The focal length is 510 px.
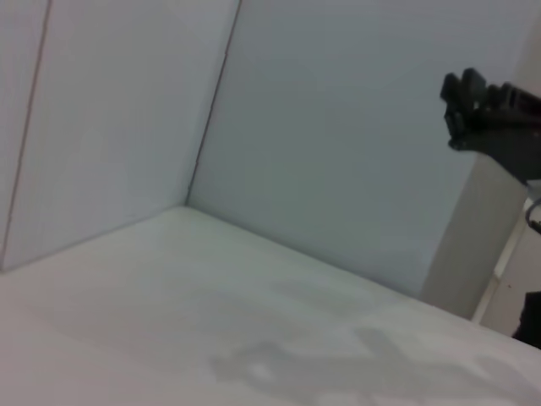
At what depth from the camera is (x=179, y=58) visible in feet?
2.056

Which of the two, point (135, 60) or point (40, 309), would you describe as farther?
point (135, 60)

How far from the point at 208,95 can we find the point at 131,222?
22.2 cm

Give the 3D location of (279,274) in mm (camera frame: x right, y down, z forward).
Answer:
(19, 91, 682)

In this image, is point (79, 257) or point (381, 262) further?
point (381, 262)

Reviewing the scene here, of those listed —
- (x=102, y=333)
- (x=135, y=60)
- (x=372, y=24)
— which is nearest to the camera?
(x=102, y=333)

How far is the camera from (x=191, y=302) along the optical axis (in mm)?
534

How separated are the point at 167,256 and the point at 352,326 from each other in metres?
0.233

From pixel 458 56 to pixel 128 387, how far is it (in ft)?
1.918

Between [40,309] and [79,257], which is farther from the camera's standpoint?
[79,257]

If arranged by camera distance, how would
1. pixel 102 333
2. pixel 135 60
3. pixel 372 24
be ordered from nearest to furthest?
pixel 102 333 → pixel 135 60 → pixel 372 24

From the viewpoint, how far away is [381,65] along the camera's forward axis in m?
0.727

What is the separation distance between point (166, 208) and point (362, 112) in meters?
0.326

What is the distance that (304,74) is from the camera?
75.8 centimetres

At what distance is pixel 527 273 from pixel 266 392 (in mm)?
1404

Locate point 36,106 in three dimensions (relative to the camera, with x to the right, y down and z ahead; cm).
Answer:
(-18.7, -8.1, 42.7)

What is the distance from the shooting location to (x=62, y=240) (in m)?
0.547

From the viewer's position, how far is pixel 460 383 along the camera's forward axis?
1.801ft

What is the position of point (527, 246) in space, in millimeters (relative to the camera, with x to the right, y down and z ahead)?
(797, 124, 1583)

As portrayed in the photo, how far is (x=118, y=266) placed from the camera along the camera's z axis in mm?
561

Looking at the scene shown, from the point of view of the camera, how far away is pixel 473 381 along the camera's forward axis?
0.561 m

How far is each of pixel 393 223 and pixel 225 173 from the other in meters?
0.272

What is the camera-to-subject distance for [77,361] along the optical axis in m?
0.401
